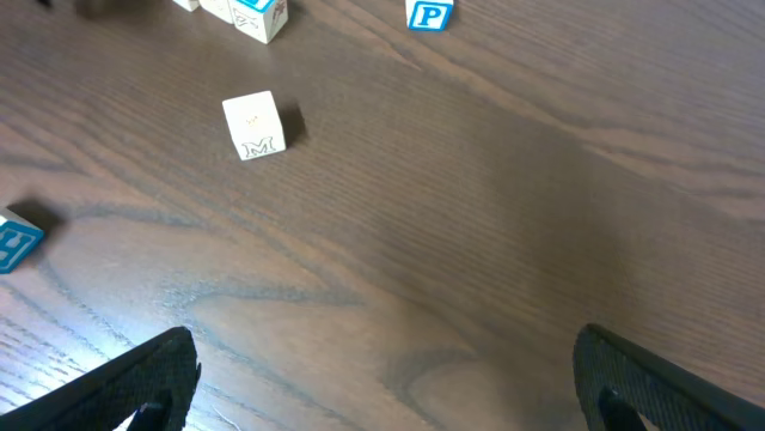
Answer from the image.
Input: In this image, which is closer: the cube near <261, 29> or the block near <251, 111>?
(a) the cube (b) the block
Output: (b) the block
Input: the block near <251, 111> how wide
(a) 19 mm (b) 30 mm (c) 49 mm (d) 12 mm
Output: (b) 30 mm
